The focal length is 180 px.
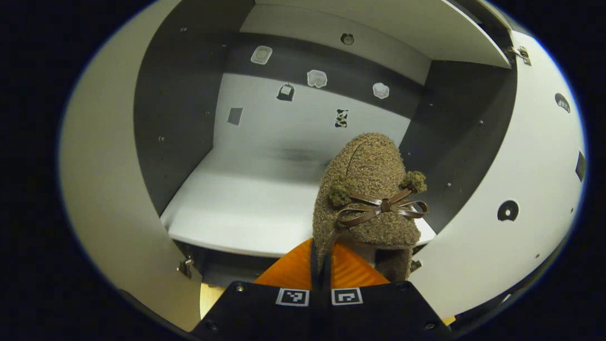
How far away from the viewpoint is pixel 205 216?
21.0 centimetres

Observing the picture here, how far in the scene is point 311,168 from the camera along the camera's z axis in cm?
40.9

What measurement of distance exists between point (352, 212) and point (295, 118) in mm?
307

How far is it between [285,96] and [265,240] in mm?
307

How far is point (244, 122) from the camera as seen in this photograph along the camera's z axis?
36.9 cm

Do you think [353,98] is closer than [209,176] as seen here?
No

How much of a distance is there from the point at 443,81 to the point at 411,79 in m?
0.09

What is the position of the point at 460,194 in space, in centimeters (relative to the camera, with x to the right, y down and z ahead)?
(28.5, 5.6, 22.9)

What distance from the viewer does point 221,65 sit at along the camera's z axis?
27.3 cm

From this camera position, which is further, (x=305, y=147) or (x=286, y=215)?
(x=305, y=147)

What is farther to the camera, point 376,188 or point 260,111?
point 260,111

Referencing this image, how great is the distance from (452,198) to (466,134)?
5.64 inches

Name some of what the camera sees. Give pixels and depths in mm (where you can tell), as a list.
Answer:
- grey back panel (350, 80): 329 mm
- brown fuzzy shoe (369, 195)

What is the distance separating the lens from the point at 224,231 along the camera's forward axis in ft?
0.64

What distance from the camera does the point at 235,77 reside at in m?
0.30

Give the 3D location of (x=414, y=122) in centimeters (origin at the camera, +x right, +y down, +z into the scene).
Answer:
(28.9, -14.3, 38.2)

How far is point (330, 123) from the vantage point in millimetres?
389

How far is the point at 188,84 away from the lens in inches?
7.31
